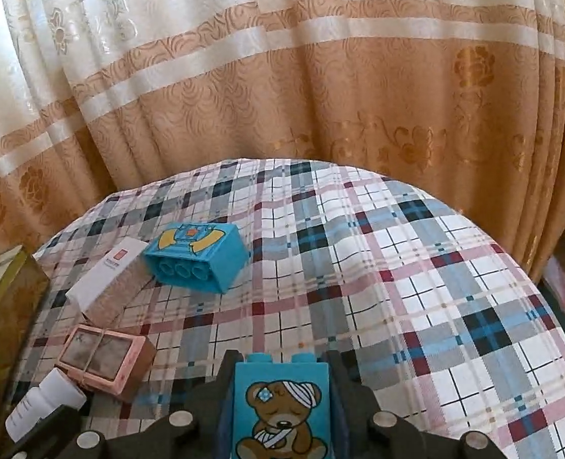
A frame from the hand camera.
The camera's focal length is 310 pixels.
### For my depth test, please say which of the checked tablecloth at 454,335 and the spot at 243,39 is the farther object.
the spot at 243,39

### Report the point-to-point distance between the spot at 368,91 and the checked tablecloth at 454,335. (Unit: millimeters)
around 418 mm

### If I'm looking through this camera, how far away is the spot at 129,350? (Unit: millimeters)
around 159 mm

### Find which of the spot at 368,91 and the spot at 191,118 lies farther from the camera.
the spot at 368,91

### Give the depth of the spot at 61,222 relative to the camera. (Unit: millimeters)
around 489 mm

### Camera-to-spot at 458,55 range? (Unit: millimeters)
around 411 mm

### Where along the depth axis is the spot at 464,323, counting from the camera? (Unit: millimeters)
around 137 mm

